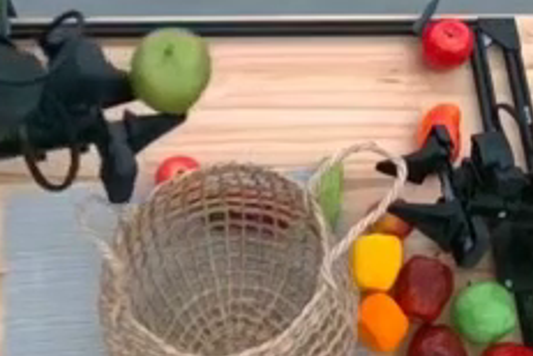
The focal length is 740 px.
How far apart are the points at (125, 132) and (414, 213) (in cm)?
35.0
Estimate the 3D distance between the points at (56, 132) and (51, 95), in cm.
3.3
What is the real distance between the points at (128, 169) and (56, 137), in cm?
8.0
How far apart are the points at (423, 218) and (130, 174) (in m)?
0.362
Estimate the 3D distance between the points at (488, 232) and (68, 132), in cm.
44.5
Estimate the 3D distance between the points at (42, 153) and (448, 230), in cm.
44.7
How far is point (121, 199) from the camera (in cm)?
65.6
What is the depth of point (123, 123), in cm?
66.6
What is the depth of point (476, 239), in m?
0.766
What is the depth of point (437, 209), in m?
0.805
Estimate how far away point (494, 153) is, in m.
0.788
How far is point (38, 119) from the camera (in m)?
0.643
